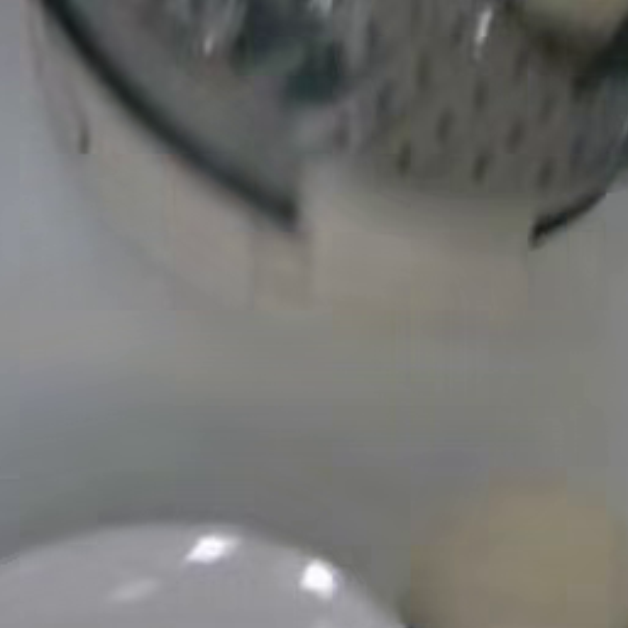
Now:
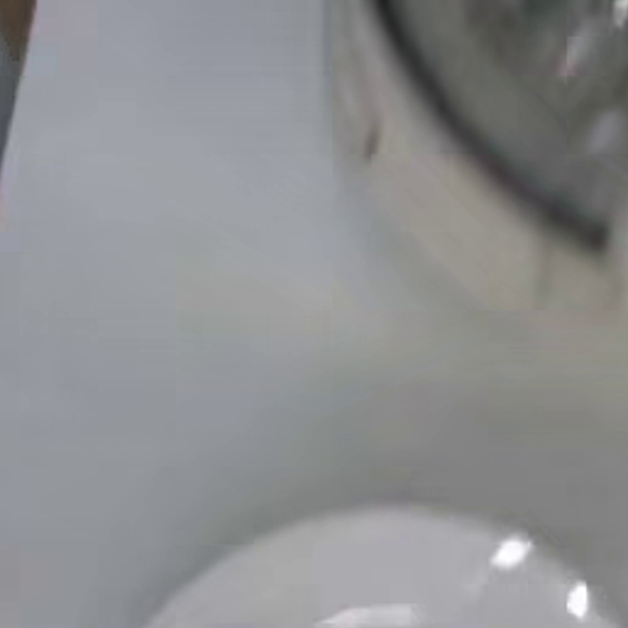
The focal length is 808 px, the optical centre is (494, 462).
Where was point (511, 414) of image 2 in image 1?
[277, 420]
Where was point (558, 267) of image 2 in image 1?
[262, 250]
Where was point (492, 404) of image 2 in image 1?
[254, 411]
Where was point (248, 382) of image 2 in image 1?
out of view
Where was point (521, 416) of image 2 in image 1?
[288, 422]
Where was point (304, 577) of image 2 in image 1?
[43, 609]
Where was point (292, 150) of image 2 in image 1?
[7, 152]
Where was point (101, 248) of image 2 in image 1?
out of view
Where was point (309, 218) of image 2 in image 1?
[32, 224]
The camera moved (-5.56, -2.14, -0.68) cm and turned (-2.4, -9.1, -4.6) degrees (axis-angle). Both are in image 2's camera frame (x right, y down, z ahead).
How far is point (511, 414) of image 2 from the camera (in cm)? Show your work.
Same point in image 1: (277, 420)
Lens distortion: small
With the camera's turn undone = (277, 420) rotated by (2.4, 9.1, 4.6) degrees = (415, 376)
Disparity in x = 415 - 511 = -96 px
Pixels from centre = 415 - 494 = -79 px
Depth = (focal length · move right - pixels from centre · move ahead) / disparity = (808 · (-5.56) - (-79) · (-0.68)) / (-96) = (-4492.48 - 53.72) / (-96) = -4546.2 / (-96) = 47.4 cm
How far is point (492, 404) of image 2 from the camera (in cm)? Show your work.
Same point in image 1: (254, 411)
Lens distortion: small
With the camera's turn undone = (254, 411) rotated by (2.4, 9.1, 4.6) degrees = (394, 366)
Disparity in x = 394 - 492 = -98 px
Pixels from centre = 394 - 494 = -100 px
Depth = (focal length · move right - pixels from centre · move ahead) / disparity = (808 · (-5.56) - (-100) · (-0.68)) / (-98) = (-4492.48 - 68) / (-98) = -4560.48 / (-98) = 46.5 cm
